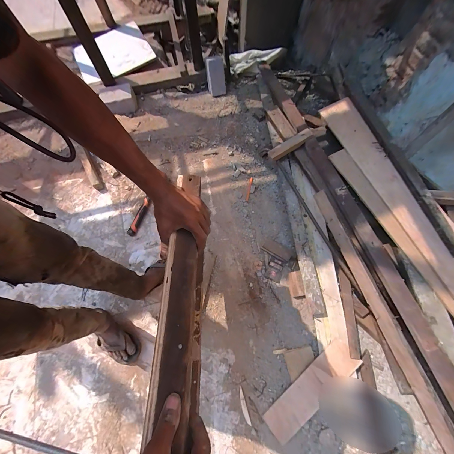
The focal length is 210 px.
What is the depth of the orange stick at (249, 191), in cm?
116.5
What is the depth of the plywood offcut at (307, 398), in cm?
77.6
